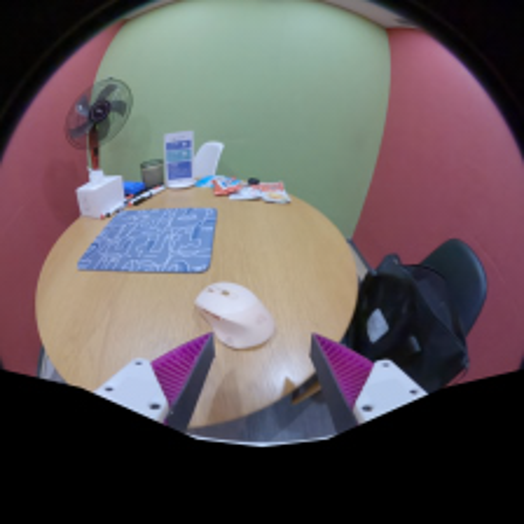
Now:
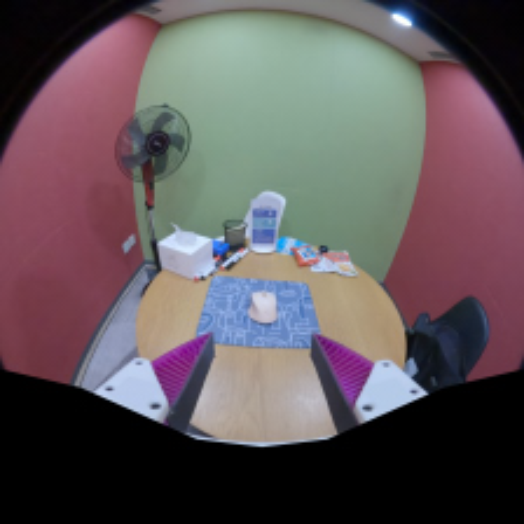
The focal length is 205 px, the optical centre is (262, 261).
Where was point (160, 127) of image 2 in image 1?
[103, 97]
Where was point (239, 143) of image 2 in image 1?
[183, 102]
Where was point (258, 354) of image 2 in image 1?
[123, 279]
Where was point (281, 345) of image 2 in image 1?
[153, 268]
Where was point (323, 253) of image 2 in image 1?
[252, 185]
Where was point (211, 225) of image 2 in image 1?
hidden
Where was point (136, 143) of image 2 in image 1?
[83, 116]
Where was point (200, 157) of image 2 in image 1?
[145, 121]
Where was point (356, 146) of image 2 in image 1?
[308, 94]
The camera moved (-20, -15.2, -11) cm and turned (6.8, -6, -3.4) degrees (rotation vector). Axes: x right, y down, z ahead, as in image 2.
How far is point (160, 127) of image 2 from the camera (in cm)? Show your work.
Same point in image 1: (103, 97)
Lens distortion: too large to triangulate
Depth by eye ≈ 78.0 cm
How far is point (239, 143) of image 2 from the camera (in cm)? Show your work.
Same point in image 1: (183, 102)
Lens distortion: too large to triangulate
Depth by eye ≈ 124.5 cm
